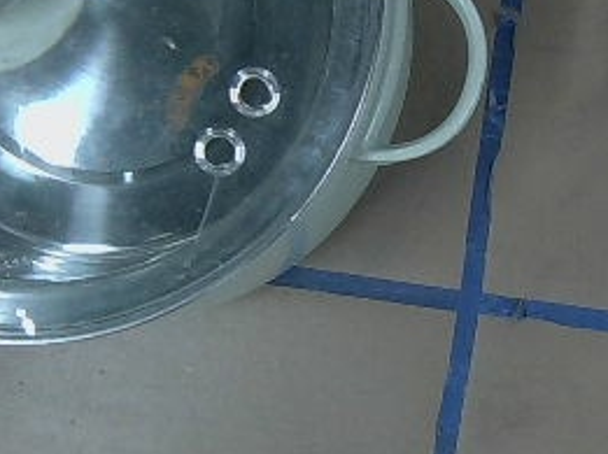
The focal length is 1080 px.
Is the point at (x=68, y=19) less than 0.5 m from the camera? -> yes
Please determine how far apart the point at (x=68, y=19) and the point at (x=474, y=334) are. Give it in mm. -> 240 mm
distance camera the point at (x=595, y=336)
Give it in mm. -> 484 mm
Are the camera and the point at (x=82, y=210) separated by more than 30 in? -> no
